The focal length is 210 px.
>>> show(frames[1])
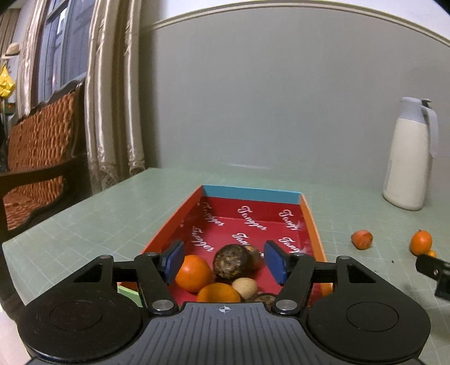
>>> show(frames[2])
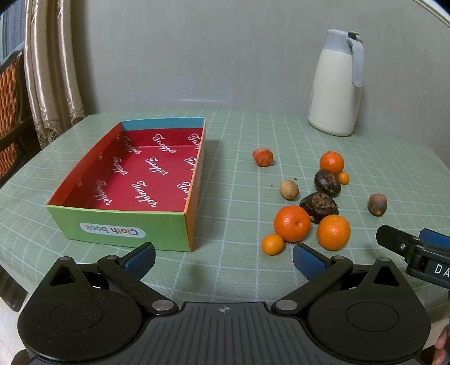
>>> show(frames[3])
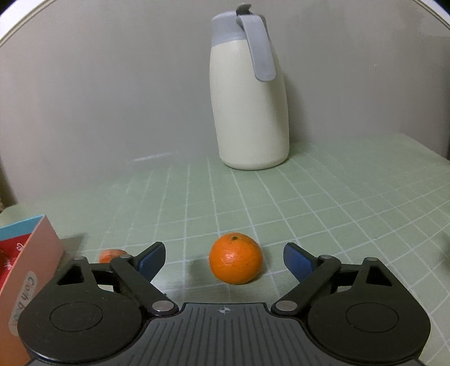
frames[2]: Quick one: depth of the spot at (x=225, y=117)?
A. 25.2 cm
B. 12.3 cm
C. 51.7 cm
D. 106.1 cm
C
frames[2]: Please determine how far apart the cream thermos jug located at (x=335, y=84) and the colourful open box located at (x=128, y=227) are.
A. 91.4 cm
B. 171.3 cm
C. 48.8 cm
C
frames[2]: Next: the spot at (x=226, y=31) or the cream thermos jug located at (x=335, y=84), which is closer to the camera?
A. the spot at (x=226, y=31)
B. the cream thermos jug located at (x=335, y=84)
B
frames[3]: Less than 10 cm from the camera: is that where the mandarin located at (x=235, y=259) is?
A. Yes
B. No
B
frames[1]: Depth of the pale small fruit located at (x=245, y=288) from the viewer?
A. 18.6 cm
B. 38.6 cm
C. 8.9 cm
A
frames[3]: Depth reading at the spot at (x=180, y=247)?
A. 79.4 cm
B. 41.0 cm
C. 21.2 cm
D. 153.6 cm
C
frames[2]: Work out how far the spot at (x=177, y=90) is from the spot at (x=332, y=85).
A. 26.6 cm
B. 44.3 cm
B
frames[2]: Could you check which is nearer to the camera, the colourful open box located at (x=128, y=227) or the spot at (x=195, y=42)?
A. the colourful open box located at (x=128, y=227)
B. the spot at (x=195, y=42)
A
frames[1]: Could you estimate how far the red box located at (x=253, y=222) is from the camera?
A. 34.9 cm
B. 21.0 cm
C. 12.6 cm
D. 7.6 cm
A
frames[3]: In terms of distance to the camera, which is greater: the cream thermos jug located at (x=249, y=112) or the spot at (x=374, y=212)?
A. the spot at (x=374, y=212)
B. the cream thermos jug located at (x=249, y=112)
B
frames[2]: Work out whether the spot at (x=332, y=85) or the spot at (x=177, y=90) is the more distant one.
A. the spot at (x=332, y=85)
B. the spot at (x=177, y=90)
B
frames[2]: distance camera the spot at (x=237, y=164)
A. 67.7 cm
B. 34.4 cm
B
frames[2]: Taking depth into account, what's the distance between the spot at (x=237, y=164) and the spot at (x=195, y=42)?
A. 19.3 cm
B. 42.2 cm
B
